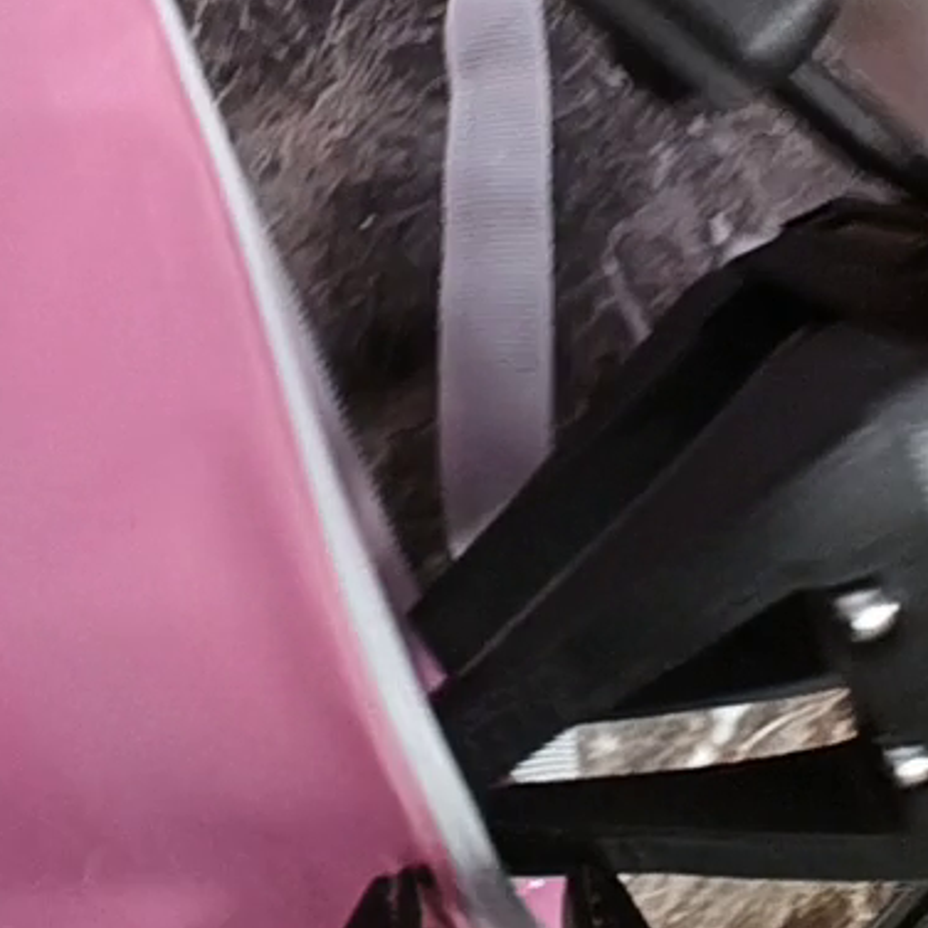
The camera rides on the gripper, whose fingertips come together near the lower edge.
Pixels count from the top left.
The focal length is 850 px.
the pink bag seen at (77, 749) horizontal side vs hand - Left
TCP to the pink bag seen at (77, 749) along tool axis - 1.8 centimetres
